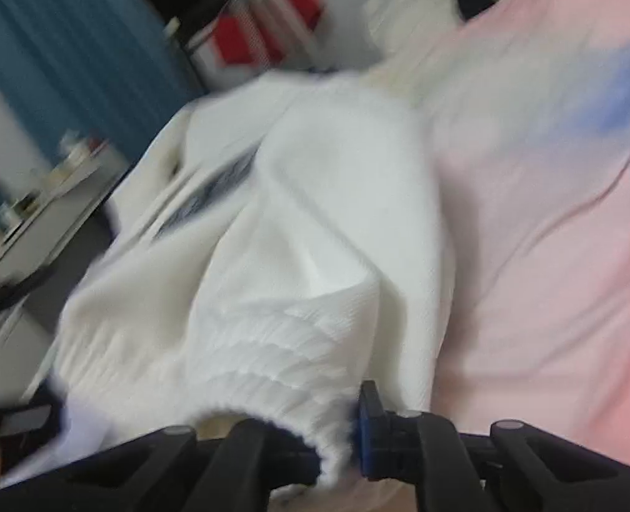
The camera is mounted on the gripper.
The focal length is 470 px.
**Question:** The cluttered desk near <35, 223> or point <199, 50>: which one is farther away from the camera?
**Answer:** point <199, 50>

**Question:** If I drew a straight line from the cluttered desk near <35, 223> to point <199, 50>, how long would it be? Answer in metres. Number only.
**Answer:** 0.91

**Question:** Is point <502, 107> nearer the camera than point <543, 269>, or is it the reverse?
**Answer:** point <543, 269>

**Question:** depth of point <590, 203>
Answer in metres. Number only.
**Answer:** 0.25

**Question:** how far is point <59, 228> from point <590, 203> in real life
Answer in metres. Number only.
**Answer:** 1.66

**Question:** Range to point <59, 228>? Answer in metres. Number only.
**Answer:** 1.51

